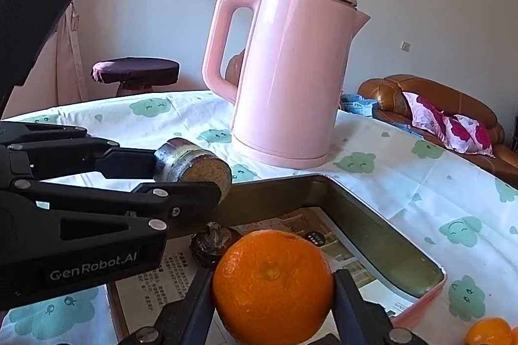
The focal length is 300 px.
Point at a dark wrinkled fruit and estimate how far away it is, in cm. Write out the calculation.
Pixel: (208, 244)
Edges: (196, 260), (225, 227)
Size in the image = sqrt((225 - 196)^2 + (260 - 227)^2) = 44 px
Physical size: about 3.1 cm
Depth = focal length * physical size / size in the image = 300 * 3.1 / 44 = 21.1 cm
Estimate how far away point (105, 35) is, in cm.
187.5
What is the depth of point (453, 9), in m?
2.287
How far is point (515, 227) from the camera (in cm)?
30.3
